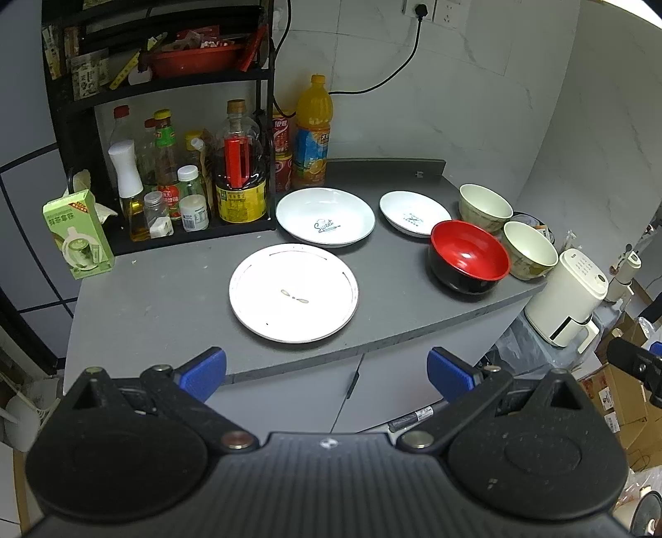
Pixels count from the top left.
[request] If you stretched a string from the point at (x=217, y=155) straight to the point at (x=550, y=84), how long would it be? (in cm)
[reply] 115.1 cm
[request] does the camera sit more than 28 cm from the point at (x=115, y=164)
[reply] yes
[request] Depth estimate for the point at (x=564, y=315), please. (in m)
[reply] 0.680 m
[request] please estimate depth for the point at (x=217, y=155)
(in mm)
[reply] 489 mm
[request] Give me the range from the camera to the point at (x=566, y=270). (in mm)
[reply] 659 mm
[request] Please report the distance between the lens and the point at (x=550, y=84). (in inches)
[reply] 29.1 in
